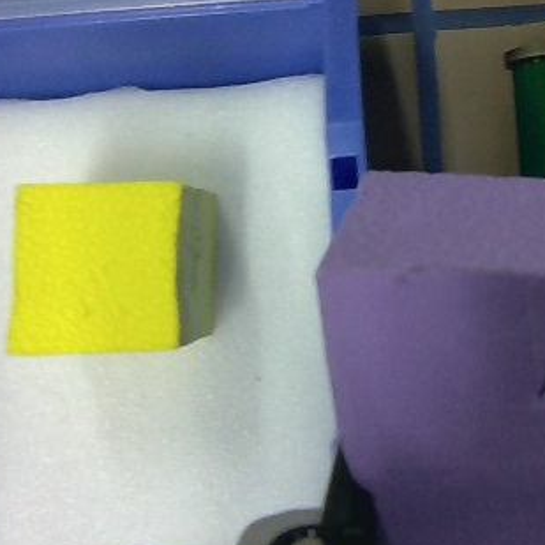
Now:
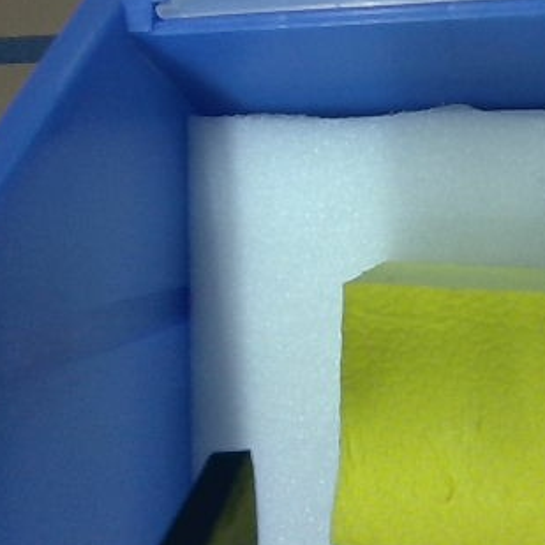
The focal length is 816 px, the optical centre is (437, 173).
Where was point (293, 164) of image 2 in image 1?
[7, 133]
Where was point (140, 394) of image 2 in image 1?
out of view
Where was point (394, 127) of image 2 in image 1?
[81, 104]
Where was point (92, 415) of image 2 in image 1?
out of view
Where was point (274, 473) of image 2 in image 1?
out of view
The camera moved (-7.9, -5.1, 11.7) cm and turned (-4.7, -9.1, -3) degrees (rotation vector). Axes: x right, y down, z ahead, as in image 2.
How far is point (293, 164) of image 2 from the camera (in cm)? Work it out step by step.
Match in image 1: (7, 133)
Lens distortion: small
With the camera's turn undone = (7, 133) rotated by (4.7, 9.1, 3) degrees = (162, 52)
Disparity in x = 162 − 293 = -131 px
Pixels from centre = 162 − 437 = -275 px
Depth = (focal length × move right − pixels from centre × move ahead) ÷ disparity = (816 × (-7.9) − (-275) × 11.7) ÷ (-131) = (-6446.4 − (-3217.5)) ÷ (-131) = -3228.9 ÷ (-131) = 24.6 cm
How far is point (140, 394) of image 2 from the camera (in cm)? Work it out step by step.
Match in image 1: out of view, so can't triangulate
Depth ≈ 22.0 cm
